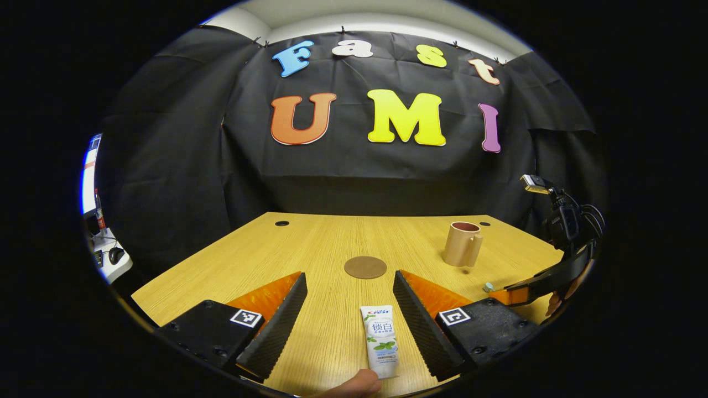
**How far does the camera sit from the spot at (x=407, y=181)? Measure in cm. Digits only.**
67.3

**Range to the spot at (x=387, y=106)? Measure in cm. Digits only.**
63.5

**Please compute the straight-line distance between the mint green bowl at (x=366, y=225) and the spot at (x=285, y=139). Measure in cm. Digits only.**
Not in the image

**Locate the coaster and estimate the distance from the camera (cm).**
(x=365, y=267), 32.1 cm

**Find the wooden desktop. Give the pixel, then the depth in cm.**
(x=276, y=249), 37.4 cm

**The cup — depth? Measure in cm. Digits only.**
28.5

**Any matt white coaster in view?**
No

